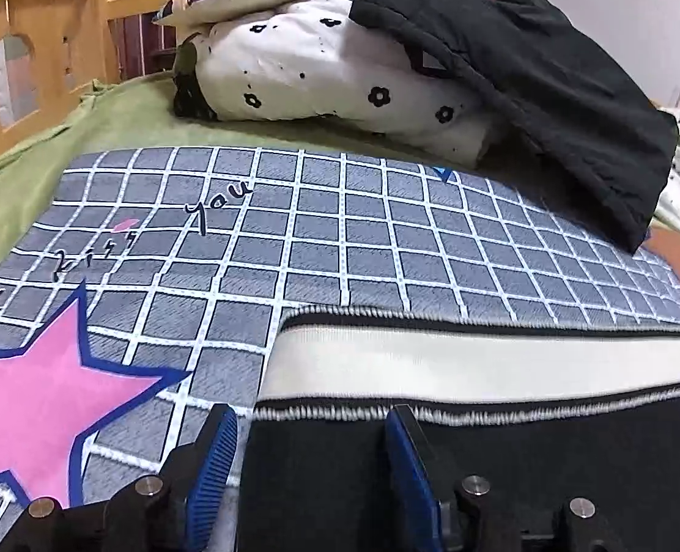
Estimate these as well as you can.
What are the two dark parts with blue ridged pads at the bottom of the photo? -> The gripper's fingers
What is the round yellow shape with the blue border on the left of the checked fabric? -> It's not round or yellow; it's a pink star with a blue border.
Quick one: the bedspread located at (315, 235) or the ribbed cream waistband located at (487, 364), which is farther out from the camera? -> Probably the bedspread.
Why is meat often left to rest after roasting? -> So it keeps more of its juices
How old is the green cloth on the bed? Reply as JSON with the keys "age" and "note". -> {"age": null, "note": "The photo can't show how old the green cloth is."}
